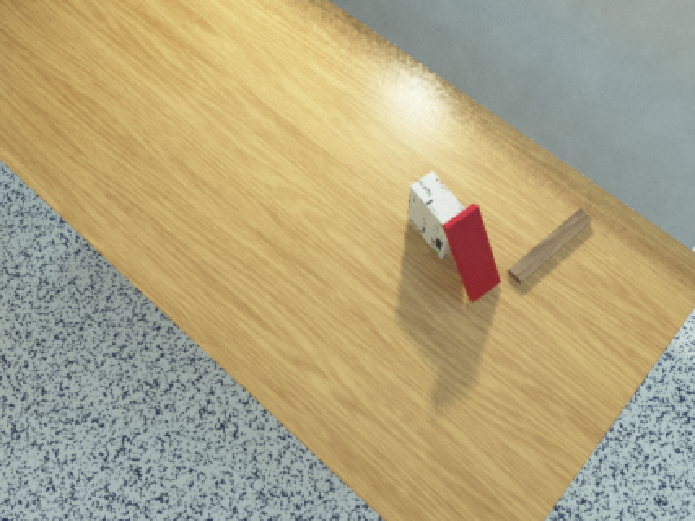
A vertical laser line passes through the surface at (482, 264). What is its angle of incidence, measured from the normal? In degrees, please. about 55 degrees
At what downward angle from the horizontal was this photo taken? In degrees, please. about 69 degrees
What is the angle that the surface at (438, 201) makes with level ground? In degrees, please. about 1 degree
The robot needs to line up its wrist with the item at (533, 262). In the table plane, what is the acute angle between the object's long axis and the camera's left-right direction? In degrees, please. about 39 degrees
